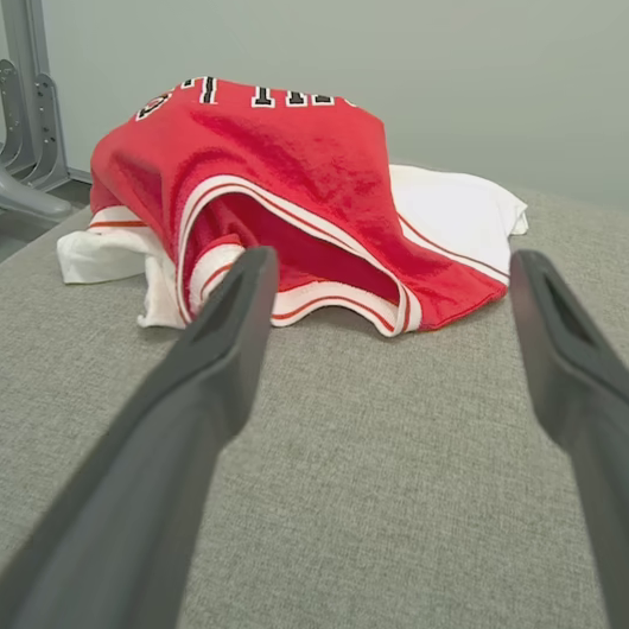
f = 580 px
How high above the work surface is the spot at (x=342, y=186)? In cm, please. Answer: It's 5 cm up.
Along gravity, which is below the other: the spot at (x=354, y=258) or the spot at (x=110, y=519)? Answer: It's the spot at (x=354, y=258).
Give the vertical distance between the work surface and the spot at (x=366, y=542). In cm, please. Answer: Its height is 0 cm.
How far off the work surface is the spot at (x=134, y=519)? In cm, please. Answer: Its height is 15 cm.
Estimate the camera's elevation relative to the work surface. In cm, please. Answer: The camera is at 21 cm.
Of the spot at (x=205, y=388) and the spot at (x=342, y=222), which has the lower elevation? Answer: It's the spot at (x=342, y=222).
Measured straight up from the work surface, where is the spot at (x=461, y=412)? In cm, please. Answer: It's 0 cm up.
